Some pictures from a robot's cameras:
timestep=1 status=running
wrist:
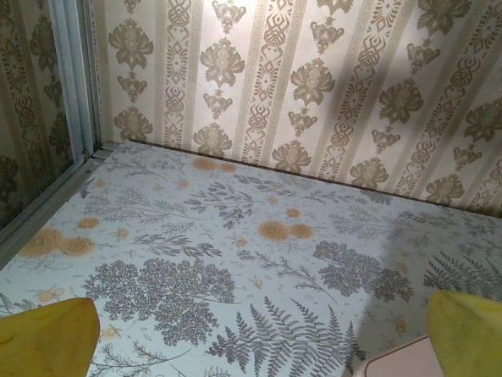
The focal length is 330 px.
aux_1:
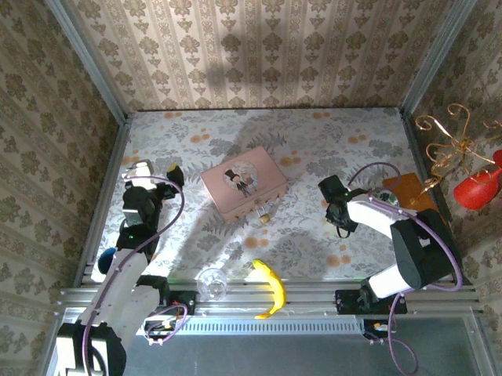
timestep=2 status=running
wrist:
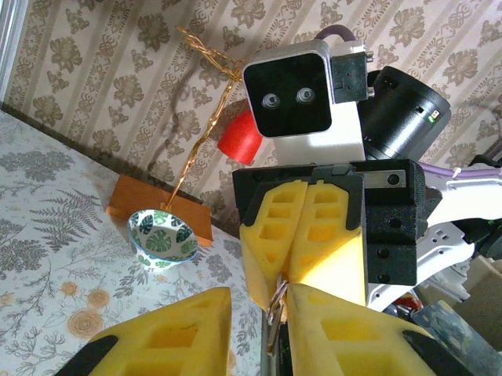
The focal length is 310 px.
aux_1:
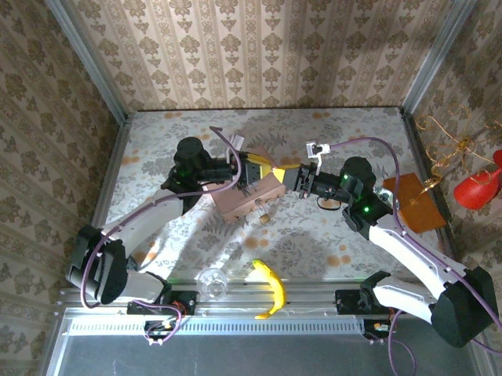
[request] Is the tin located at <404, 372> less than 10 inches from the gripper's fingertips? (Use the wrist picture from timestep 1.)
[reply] Yes.
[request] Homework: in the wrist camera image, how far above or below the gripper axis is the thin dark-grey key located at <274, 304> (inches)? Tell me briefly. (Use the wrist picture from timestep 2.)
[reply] Approximately 0.2 inches down.
